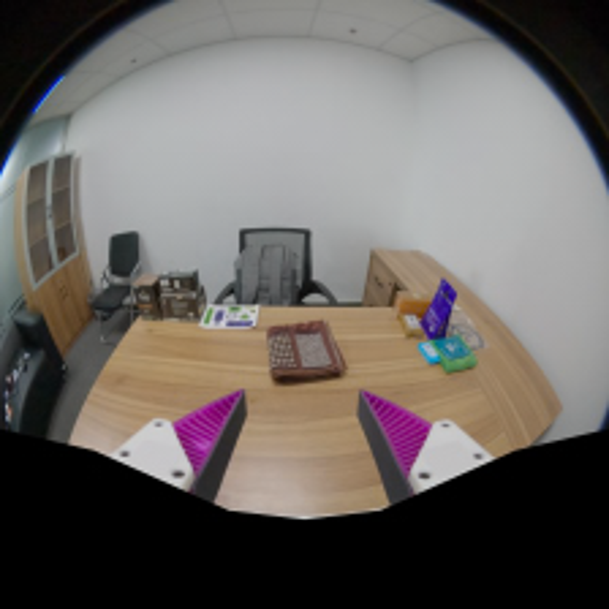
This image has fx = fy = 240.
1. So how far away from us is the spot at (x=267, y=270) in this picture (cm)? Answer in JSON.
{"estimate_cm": 120.5}
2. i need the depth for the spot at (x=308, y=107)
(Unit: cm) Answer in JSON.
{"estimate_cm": 132.6}
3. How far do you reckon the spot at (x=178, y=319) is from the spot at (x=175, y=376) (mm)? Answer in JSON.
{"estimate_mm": 255}
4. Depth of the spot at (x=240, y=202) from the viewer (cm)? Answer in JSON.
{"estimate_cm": 165.8}
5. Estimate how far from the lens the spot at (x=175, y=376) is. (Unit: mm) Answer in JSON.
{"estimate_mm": 534}
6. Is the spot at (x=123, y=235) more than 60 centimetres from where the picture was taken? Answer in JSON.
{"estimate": true}
